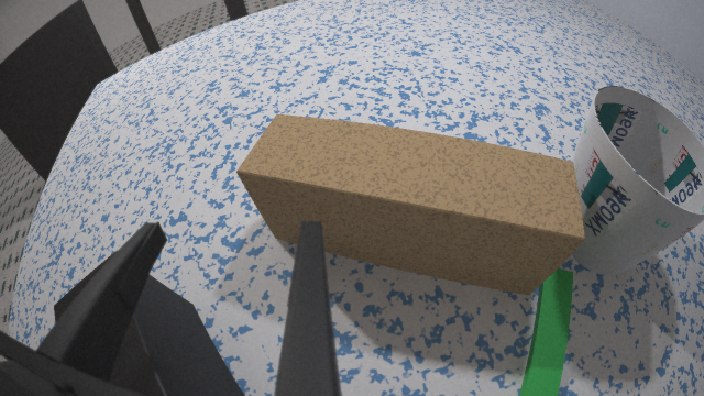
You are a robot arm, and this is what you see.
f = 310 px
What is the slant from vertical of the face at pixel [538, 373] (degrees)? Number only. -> 90
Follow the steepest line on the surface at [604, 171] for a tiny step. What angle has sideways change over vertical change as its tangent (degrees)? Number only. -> 5
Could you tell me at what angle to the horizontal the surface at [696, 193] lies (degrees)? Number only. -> 85
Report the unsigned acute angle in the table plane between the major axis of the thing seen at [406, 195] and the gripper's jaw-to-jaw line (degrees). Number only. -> 19
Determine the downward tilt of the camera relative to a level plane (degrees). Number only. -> 53
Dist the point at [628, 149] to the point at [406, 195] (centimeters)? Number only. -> 22
